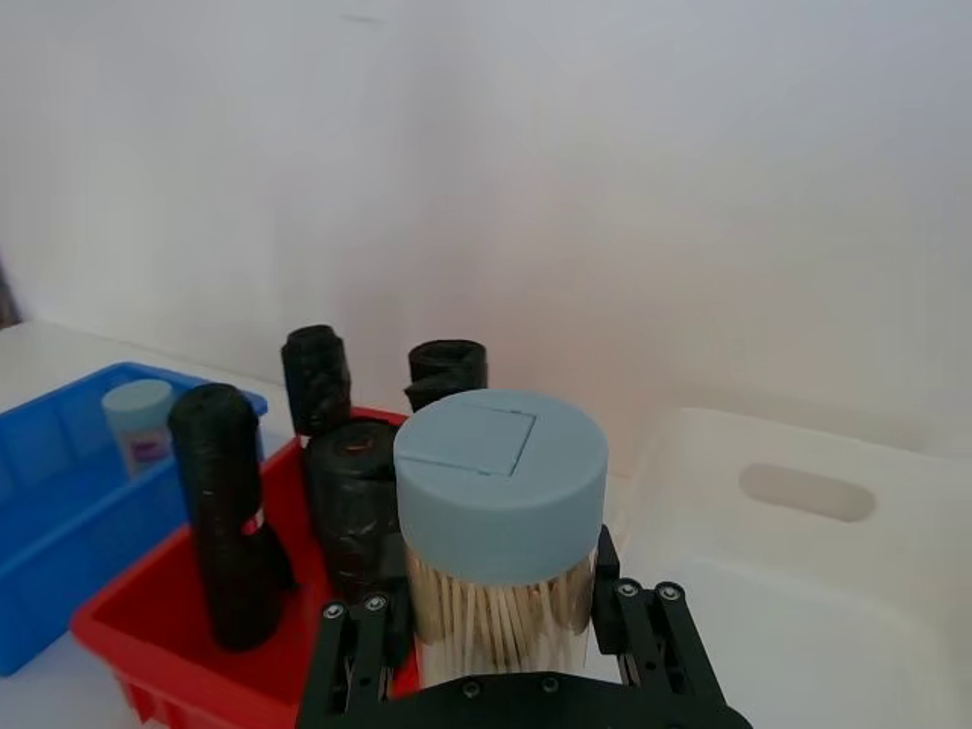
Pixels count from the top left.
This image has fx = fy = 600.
* **closer: the pale blue cap located at <501, 470> or the blue box:** The pale blue cap.
* **breadth of the pale blue cap located at <501, 470>:** 4.3 cm.
